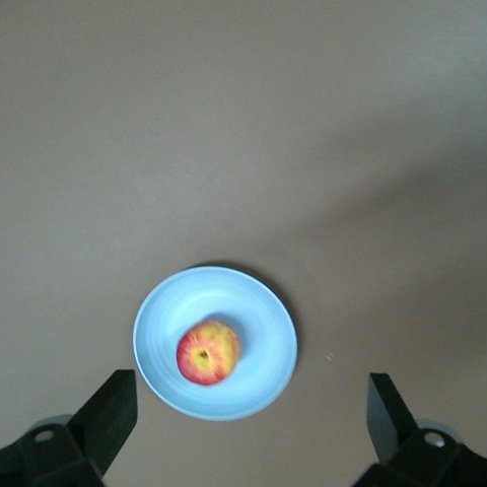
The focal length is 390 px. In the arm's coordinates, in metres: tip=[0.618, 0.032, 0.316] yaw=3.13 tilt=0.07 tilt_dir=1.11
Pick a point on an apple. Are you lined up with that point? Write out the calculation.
Apple: at (208, 352)
Going straight down, the gripper lands at: (278, 258)
Offset right in the picture: about -0.078 m
Offset up in the picture: about -0.095 m
Picture right, in the arm's axes = (cos(yaw), sin(yaw)) = (cos(3.13), sin(3.13)) = (-1.000, 0.012)
Picture up, in the arm's axes = (-sin(yaw), cos(yaw)) = (-0.012, -1.000)
Move = offset right * picture right + offset up * picture up = -0.078 * (-1.000, 0.012) + (-0.095) * (-0.012, -1.000) = (0.079, 0.094) m
New position = tip + move = (0.618, 0.032) + (0.079, 0.094) = (0.697, 0.126) m
Distance to move = sqrt(0.079^2 + 0.094^2) = 0.123 m
Lined up (within 0.02 m)? 0.123 >= 0.02, so no
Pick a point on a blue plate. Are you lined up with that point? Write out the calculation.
Blue plate: at (197, 294)
Going straight down, the gripper lands at: (278, 258)
Offset right in the picture: about -0.101 m
Offset up in the picture: about -0.043 m
Picture right, in the arm's axes = (cos(yaw), sin(yaw)) = (cos(3.13), sin(3.13)) = (-1.000, 0.012)
Picture up, in the arm's axes = (-sin(yaw), cos(yaw)) = (-0.012, -1.000)
Move = offset right * picture right + offset up * picture up = -0.101 * (-1.000, 0.012) + (-0.043) * (-0.012, -1.000) = (0.102, 0.042) m
New position = tip + move = (0.618, 0.032) + (0.102, 0.042) = (0.720, 0.074) m
Distance to move = sqrt(0.102^2 + 0.042^2) = 0.110 m
Lined up (within 0.02 m)? 0.110 >= 0.02, so no
